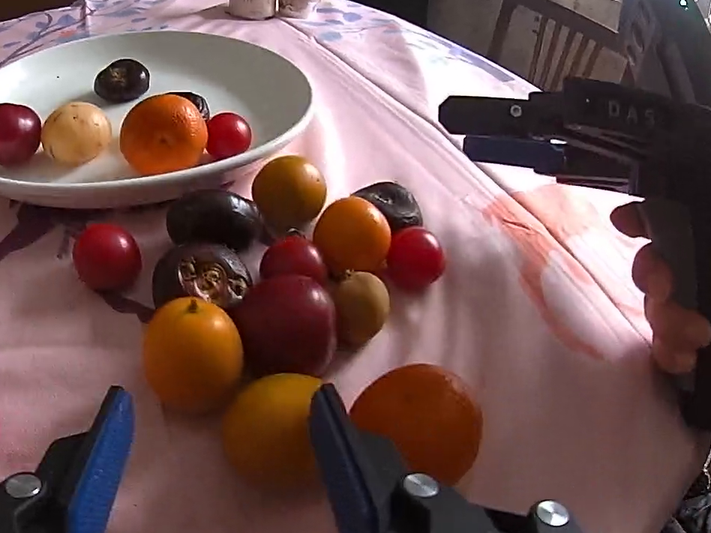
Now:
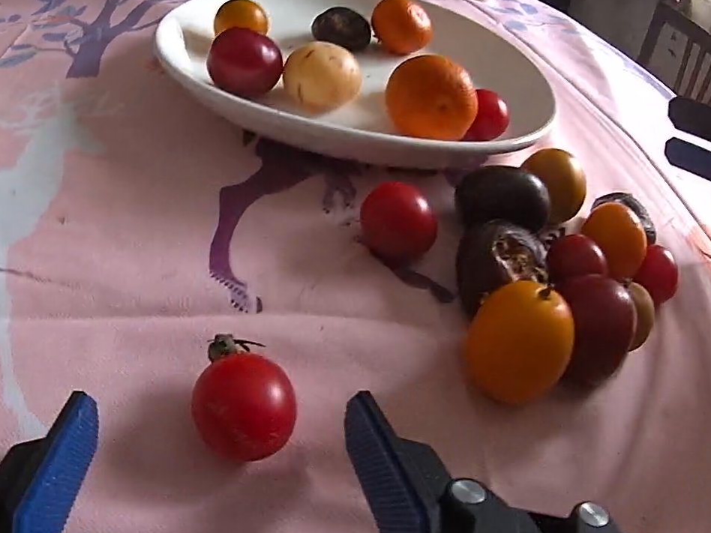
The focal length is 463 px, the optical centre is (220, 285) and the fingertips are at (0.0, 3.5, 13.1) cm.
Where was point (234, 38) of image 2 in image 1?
out of view
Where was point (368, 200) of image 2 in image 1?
[77, 244]
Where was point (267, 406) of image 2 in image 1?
out of view
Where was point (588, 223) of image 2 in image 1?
[319, 223]
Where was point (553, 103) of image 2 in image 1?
[306, 111]
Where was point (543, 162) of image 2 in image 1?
[268, 173]
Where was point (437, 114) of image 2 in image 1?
[159, 149]
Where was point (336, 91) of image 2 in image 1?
[81, 147]
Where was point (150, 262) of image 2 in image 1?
out of view
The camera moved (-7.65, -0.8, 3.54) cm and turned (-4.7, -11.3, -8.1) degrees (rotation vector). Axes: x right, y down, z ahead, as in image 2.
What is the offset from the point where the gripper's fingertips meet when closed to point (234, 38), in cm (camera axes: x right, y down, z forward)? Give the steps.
Same point in image 1: out of view, so can't triangulate
Depth ≈ 21.7 cm
Right of the camera ≈ 0.7 cm
Down from the camera ≈ -12.9 cm
Offset = (right, down, depth) − fingertips = (0.7, -12.9, 21.7) − (0.0, 3.5, 13.1) = (0.7, -16.4, 8.6) cm
Between the fingers? no
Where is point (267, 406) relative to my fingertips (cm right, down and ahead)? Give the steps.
Same point in image 1: out of view, so can't triangulate
Depth ≈ 11.6 cm
Right of the camera = (x − centre x) × depth / focal length = (267 − 220) × 11.6 / 463 = 1.2 cm
Down from the camera = (y − centre y) × depth / focal length = (406 − 285) × 11.6 / 463 = 3.0 cm
Offset = (right, down, depth) − fingertips = (1.2, 3.0, 11.6) − (0.0, 3.5, 13.1) = (1.2, -0.5, -1.5) cm
Between the fingers? yes
